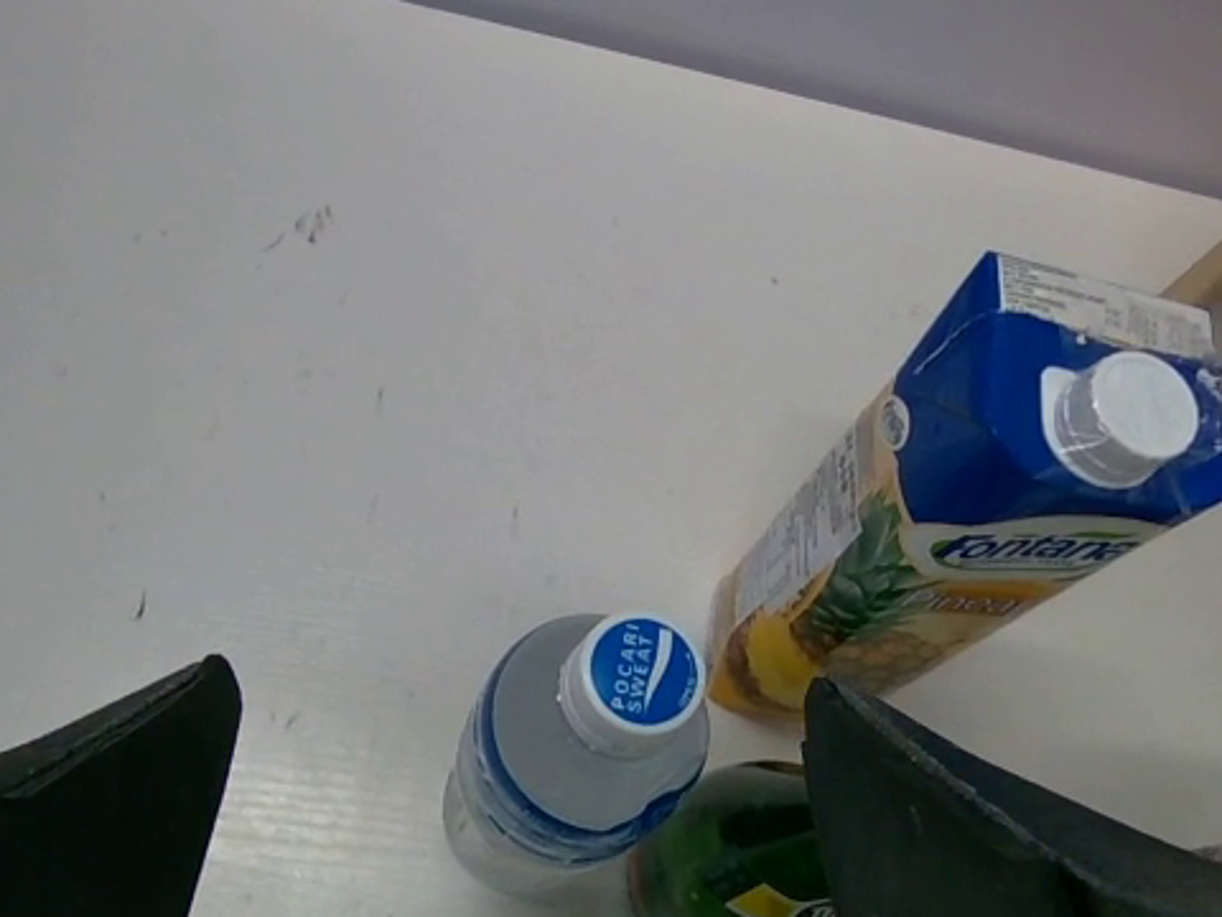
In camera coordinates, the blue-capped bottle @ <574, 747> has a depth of 24.1 centimetres.
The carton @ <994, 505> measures 8.2 centimetres across.
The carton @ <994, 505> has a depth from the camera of 25.8 centimetres.
